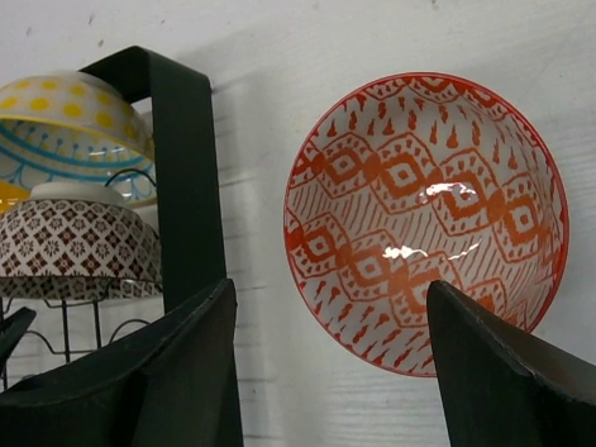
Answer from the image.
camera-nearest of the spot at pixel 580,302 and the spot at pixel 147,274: The spot at pixel 580,302.
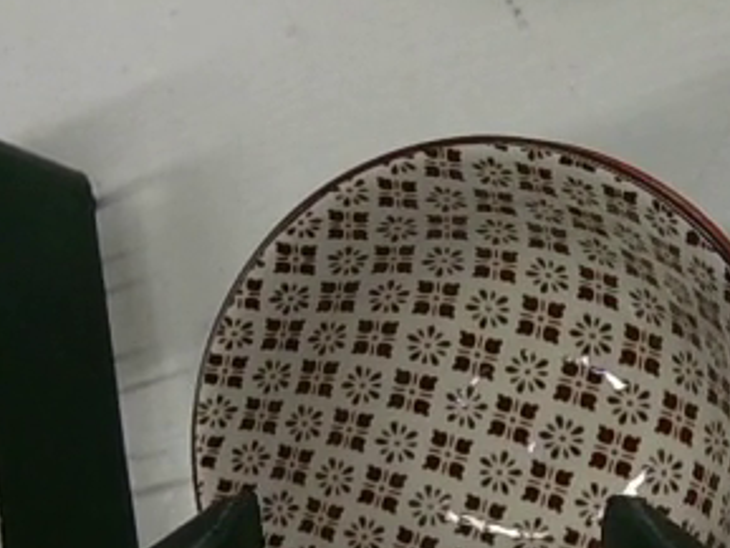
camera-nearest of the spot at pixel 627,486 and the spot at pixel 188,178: The spot at pixel 627,486.
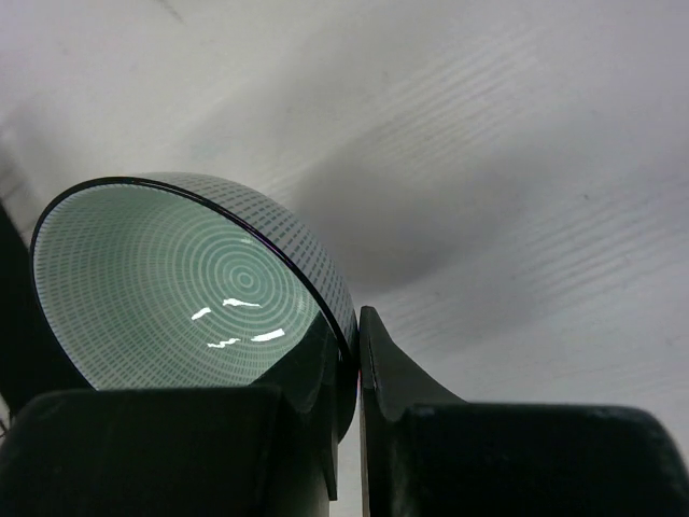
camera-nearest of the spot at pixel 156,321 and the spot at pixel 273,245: The spot at pixel 273,245.
